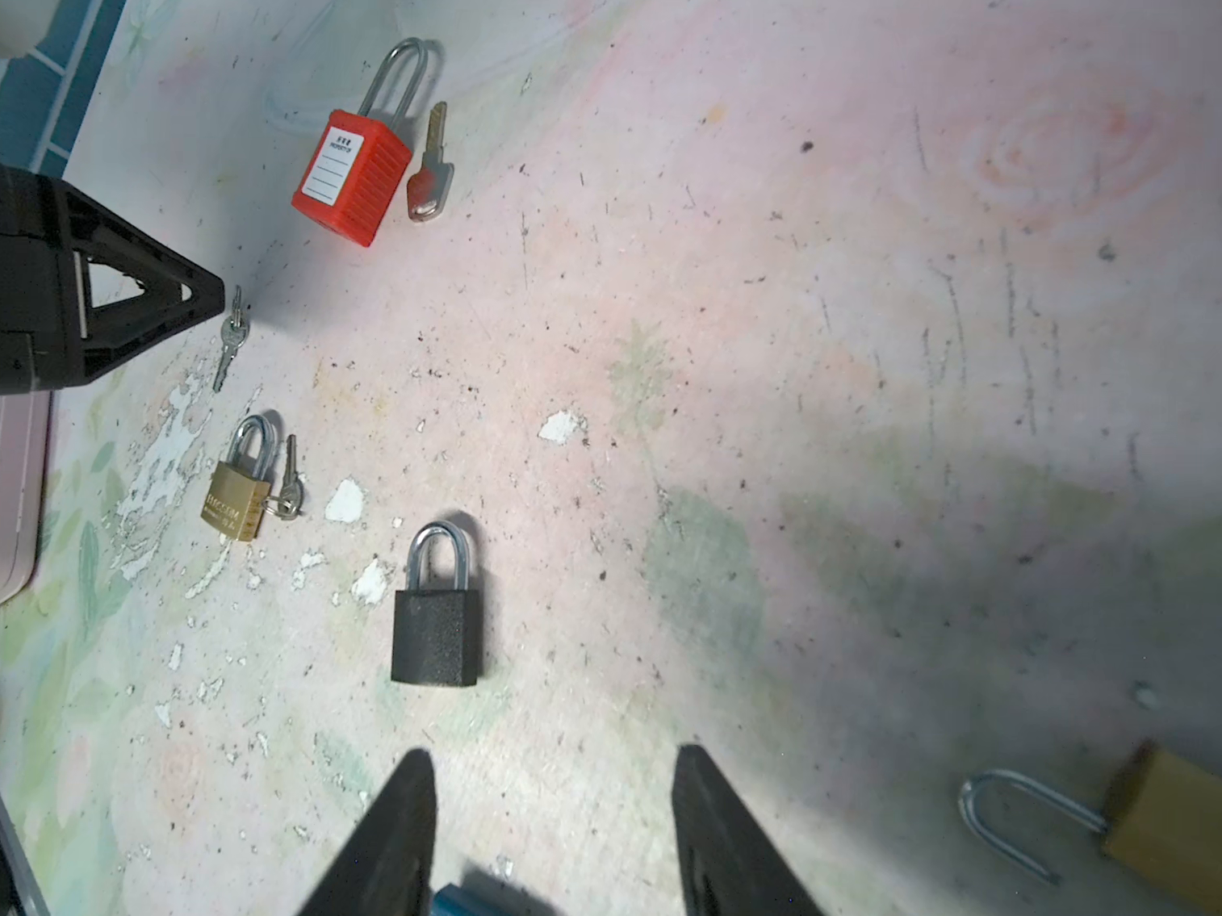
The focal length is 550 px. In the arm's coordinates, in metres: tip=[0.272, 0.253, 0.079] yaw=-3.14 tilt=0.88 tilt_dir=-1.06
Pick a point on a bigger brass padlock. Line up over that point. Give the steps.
Bigger brass padlock: at (1180, 822)
Going straight down, the gripper lands at: (660, 721)
Error right in the image ~ 0.096 m
Error up in the image ~ -0.008 m
Image right, in the arm's axes = (cos(yaw), sin(yaw)) = (cos(-3.14), sin(-3.14)) = (-1.000, -0.002)
Image up, in the arm's axes = (-sin(yaw), cos(yaw)) = (0.002, -1.000)
Move = error right * image right + error up * image up = 0.096 * (-1.000, -0.002) + (-0.008) * (0.002, -1.000) = (-0.096, 0.008) m
New position = tip + move = (0.272, 0.253) + (-0.096, 0.008) = (0.176, 0.261) m
Length of the move = sqrt((-0.096)**2 + 0.008**2) = 0.096 m
Lined up to begin with (within 0.02 m)? 0.096 >= 0.02, so no
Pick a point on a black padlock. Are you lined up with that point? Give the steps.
Black padlock: at (437, 617)
Going straight down, the gripper lands at: (660, 721)
Error right in the image ~ -0.068 m
Error up in the image ~ 0.025 m
Image right, in the arm's axes = (cos(yaw), sin(yaw)) = (cos(-3.14), sin(-3.14)) = (-1.000, -0.002)
Image up, in the arm's axes = (-sin(yaw), cos(yaw)) = (0.002, -1.000)
Move = error right * image right + error up * image up = -0.068 * (-1.000, -0.002) + 0.025 * (0.002, -1.000) = (0.068, -0.025) m
New position = tip + move = (0.272, 0.253) + (0.068, -0.025) = (0.340, 0.228) m
Length of the move = sqrt(0.068**2 + (-0.025)**2) = 0.072 m
Lined up (within 0.02 m)? 0.072 >= 0.02, so no
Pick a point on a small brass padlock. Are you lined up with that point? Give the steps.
Small brass padlock: at (233, 504)
Going straight down, the gripper lands at: (660, 721)
Error right in the image ~ -0.192 m
Error up in the image ~ 0.073 m
Image right, in the arm's axes = (cos(yaw), sin(yaw)) = (cos(-3.14), sin(-3.14)) = (-1.000, -0.002)
Image up, in the arm's axes = (-sin(yaw), cos(yaw)) = (0.002, -1.000)
Move = error right * image right + error up * image up = -0.192 * (-1.000, -0.002) + 0.073 * (0.002, -1.000) = (0.192, -0.073) m
New position = tip + move = (0.272, 0.253) + (0.192, -0.073) = (0.464, 0.180) m
Length of the move = sqrt(0.192**2 + (-0.073)**2) = 0.205 m
Lined up (within 0.02 m)? 0.205 >= 0.02, so no
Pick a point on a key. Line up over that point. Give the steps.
Key: at (238, 325)
Going straight down, the gripper lands at: (660, 721)
Error right in the image ~ -0.219 m
Error up in the image ~ 0.168 m
Image right, in the arm's axes = (cos(yaw), sin(yaw)) = (cos(-3.14), sin(-3.14)) = (-1.000, -0.002)
Image up, in the arm's axes = (-sin(yaw), cos(yaw)) = (0.002, -1.000)
Move = error right * image right + error up * image up = -0.219 * (-1.000, -0.002) + 0.168 * (0.002, -1.000) = (0.219, -0.168) m
New position = tip + move = (0.272, 0.253) + (0.219, -0.168) = (0.491, 0.085) m
Length of the move = sqrt(0.219**2 + (-0.168)**2) = 0.276 m
Lined up to begin with (within 0.02 m)? 0.276 >= 0.02, so no
